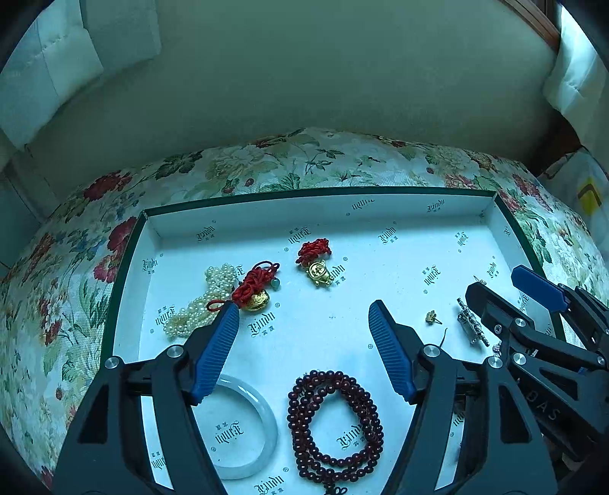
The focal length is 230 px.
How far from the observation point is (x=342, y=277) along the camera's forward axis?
0.532ft

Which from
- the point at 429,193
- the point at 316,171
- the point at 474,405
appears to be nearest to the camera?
the point at 474,405

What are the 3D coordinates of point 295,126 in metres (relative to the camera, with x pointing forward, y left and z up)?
(0.338, 0.014, 0.188)

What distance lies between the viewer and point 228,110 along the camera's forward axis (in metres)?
0.296

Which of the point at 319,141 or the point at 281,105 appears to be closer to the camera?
the point at 319,141

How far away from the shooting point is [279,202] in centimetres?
16.8

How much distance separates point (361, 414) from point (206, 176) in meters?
0.278

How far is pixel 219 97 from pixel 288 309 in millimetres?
311

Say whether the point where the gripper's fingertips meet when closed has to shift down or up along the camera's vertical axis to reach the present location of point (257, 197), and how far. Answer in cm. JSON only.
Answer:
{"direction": "up", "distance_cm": 7.0}

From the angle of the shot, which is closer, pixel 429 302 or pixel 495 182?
pixel 429 302

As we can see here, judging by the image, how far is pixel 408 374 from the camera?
6.7 centimetres

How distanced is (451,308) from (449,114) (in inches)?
15.30

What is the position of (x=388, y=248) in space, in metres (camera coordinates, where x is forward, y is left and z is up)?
(0.177, -0.067, -0.001)

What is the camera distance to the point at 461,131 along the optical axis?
1.178 ft

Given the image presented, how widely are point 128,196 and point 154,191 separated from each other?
51mm

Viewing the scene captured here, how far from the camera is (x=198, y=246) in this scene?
0.581 ft

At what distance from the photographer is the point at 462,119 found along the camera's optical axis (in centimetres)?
33.8

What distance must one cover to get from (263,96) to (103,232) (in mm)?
289

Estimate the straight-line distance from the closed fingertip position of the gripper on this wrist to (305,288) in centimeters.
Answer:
2.8

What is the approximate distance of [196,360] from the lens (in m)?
0.071

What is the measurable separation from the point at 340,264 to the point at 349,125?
0.283 meters

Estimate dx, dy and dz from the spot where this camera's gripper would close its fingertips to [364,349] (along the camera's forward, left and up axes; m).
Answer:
(0.002, -0.038, -0.029)

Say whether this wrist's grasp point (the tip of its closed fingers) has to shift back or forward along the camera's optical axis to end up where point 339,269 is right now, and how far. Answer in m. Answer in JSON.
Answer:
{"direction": "forward", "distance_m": 0.036}

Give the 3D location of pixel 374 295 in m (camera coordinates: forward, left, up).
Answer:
(0.154, -0.049, -0.034)

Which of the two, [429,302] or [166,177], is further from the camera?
[166,177]

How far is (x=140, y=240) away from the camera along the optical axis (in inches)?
5.96

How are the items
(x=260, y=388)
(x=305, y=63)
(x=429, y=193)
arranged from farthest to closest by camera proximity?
1. (x=305, y=63)
2. (x=429, y=193)
3. (x=260, y=388)
